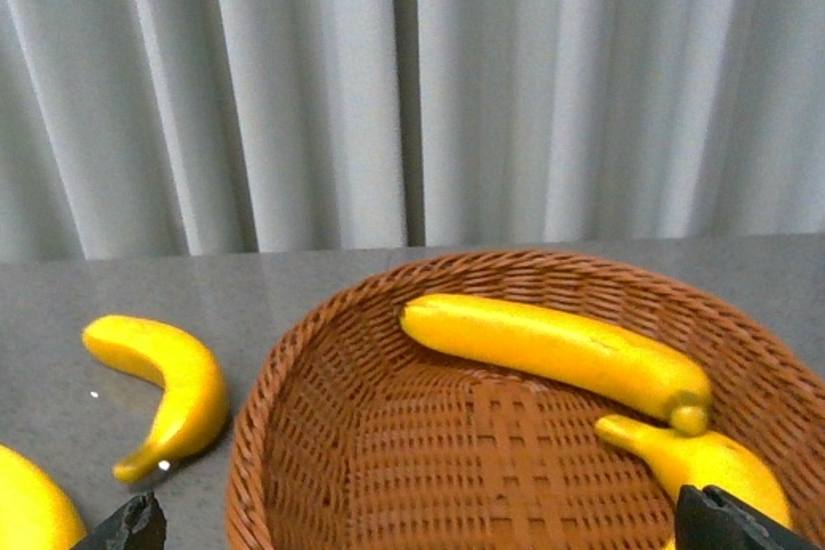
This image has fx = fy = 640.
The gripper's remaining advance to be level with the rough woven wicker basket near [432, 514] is 14.7cm.
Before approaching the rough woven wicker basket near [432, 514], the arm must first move 3.0cm to the right and 14.1cm down.
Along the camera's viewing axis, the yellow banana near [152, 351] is 41.6cm out.
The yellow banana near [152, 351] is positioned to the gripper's left.
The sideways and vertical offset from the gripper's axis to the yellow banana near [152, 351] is 13.9cm to the left and 13.2cm down.
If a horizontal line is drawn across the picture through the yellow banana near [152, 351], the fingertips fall below it.
